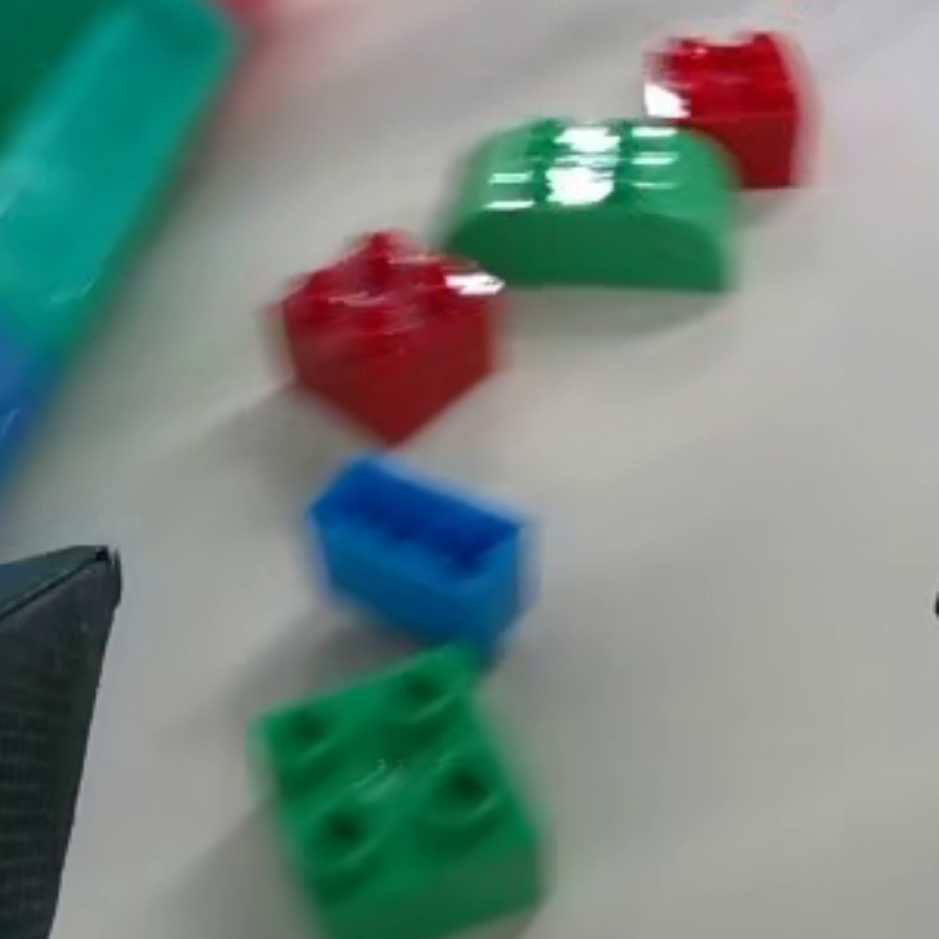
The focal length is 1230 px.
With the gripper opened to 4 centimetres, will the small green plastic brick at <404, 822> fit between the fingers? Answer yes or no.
Yes.
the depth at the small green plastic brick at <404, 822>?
15.5 centimetres.
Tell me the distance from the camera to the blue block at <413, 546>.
18.9 centimetres.
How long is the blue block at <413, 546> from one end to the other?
3.6 centimetres.
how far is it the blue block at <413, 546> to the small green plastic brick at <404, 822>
4.8 centimetres.
